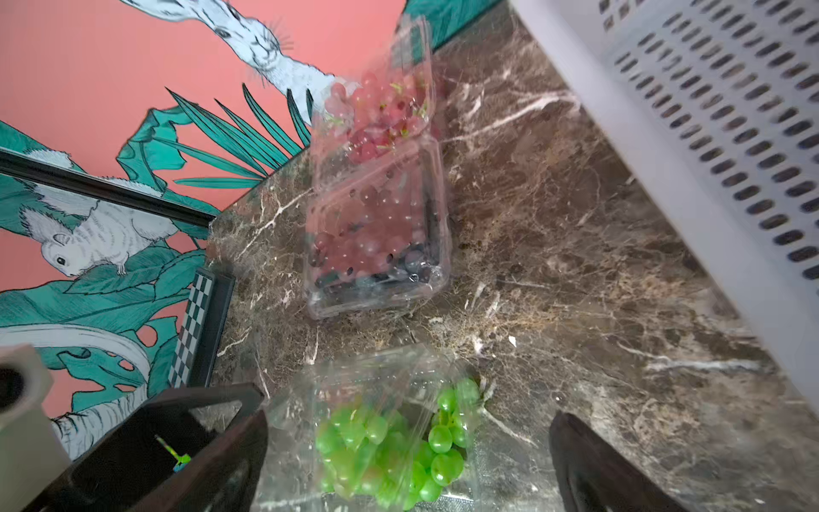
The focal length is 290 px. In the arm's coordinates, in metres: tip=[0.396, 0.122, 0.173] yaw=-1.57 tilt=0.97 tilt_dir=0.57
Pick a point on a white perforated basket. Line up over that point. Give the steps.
White perforated basket: pixel (692, 77)
Going straight down, the gripper lands at: (539, 391)
Gap right in the image ≈ 0.122 m
Gap up in the image ≈ 0.187 m
Image right, in the arm's axes = (cos(yaw), sin(yaw)) = (cos(-1.57), sin(-1.57)) = (0.001, -1.000)
Image up, in the arm's axes = (-sin(yaw), cos(yaw)) = (1.000, 0.001)
Move = gap right · image right + gap up · image up = 0.122 · (0.001, -1.000) + 0.187 · (1.000, 0.001) = (0.187, -0.122) m
Target = tip + move = (0.396, 0.122) + (0.187, -0.122) = (0.583, 0.000) m
Distance to move = √(0.187² + (-0.122)²) = 0.223 m
Lined up before the move (within 0.02 m)? 0.223 ≥ 0.02, so no
